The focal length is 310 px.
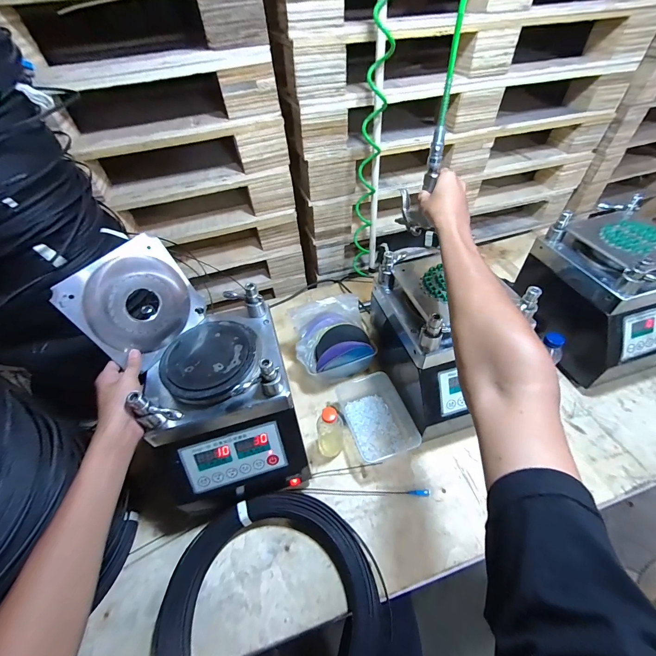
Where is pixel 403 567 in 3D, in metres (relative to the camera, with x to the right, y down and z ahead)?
(0.126, 0.401, 0.518)

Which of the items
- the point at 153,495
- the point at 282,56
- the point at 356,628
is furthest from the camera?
the point at 282,56

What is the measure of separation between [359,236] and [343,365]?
1.644ft

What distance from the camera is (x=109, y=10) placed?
80.5 centimetres

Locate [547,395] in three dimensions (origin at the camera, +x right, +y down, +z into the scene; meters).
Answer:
(0.183, 0.056, 0.258)

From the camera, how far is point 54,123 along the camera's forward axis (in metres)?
0.634

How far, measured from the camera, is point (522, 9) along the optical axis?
2.477 ft

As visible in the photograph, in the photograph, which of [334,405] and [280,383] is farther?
[334,405]

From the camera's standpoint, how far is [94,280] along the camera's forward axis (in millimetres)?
443

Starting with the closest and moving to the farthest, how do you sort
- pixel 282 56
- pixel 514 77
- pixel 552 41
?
pixel 282 56, pixel 514 77, pixel 552 41

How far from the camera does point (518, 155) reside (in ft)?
3.500

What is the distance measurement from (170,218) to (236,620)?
95.8 cm

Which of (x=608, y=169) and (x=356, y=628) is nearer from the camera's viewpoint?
(x=356, y=628)

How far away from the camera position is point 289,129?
875 millimetres

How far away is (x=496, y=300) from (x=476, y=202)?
0.958m

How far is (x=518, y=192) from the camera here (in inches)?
45.04

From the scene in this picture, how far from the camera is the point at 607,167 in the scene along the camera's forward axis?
116.2 centimetres

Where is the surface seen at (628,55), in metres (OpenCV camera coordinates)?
(0.877, -0.793, 0.903)

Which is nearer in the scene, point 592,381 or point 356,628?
point 356,628

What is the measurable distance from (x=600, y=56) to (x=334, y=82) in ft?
2.789

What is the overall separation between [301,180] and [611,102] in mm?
1034

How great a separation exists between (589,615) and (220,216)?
99.2 cm

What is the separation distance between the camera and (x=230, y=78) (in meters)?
0.680
